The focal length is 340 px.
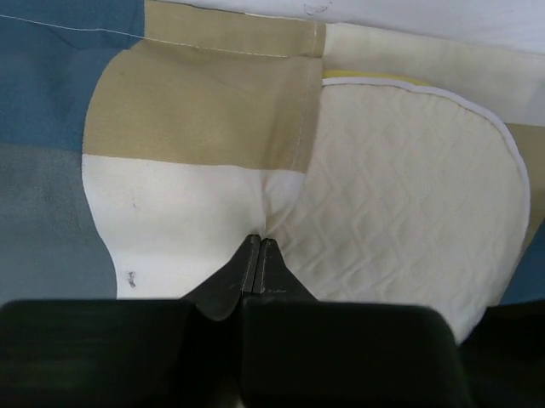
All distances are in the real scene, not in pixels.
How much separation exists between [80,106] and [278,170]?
10.2 cm

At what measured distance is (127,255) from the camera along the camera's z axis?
0.176m

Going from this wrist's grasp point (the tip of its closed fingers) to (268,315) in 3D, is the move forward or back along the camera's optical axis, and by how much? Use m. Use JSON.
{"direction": "back", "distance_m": 0.117}

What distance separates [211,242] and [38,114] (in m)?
0.108

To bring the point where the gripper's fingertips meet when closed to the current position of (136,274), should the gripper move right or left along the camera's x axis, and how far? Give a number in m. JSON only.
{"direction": "left", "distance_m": 0.067}

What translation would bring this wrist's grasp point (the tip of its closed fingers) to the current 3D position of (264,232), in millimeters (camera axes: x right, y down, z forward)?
(2, -4, 14)

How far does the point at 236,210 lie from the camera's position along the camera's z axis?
6.45 inches

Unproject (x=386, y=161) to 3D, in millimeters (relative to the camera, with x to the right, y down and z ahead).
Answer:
(58, -24, 171)

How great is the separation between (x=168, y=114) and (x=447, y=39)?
0.539 feet

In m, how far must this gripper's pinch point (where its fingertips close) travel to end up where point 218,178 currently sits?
0.039

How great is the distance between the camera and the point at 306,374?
0.094 ft

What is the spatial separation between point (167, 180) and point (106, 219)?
0.126 ft

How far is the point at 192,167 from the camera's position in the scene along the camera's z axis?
161 millimetres

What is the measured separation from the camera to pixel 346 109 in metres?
0.170

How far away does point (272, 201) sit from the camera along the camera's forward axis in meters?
0.162

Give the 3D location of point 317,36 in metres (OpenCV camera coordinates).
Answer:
(0.024, -0.093, 0.179)

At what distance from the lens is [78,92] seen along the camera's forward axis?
161mm

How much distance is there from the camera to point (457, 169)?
0.585ft

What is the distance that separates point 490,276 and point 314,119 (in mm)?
132

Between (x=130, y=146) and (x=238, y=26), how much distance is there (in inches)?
3.43

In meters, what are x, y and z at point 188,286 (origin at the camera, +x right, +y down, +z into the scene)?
(-0.045, 0.042, 0.176)

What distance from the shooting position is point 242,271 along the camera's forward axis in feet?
0.326
